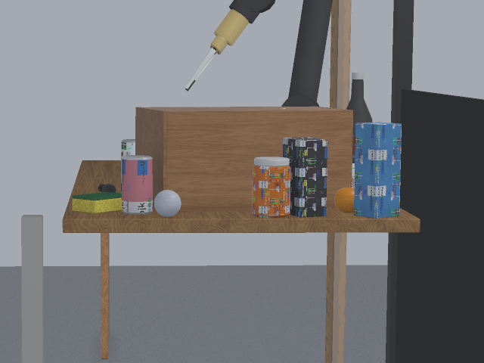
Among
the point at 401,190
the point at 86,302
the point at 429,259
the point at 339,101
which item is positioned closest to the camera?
the point at 429,259

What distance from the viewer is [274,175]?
2.732 m

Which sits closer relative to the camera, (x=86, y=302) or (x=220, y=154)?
(x=220, y=154)

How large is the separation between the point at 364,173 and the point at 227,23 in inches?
30.56

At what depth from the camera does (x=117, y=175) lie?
364.0cm

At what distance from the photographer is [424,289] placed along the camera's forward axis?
3899 mm

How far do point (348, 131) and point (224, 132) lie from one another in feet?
0.976

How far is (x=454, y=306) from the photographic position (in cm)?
355.7

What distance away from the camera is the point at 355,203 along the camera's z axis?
2805 mm

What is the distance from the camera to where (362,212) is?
2790 millimetres

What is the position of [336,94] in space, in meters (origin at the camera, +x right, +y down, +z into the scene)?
(0.351, -0.323, 4.826)

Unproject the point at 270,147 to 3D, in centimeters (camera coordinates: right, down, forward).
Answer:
(6.3, -7.4, 287.9)

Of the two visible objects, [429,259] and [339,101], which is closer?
[429,259]

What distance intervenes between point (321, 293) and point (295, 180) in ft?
13.096

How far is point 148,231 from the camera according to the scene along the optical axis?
106.95 inches

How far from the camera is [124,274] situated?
23.675ft

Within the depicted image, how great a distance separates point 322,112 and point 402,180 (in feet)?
4.391
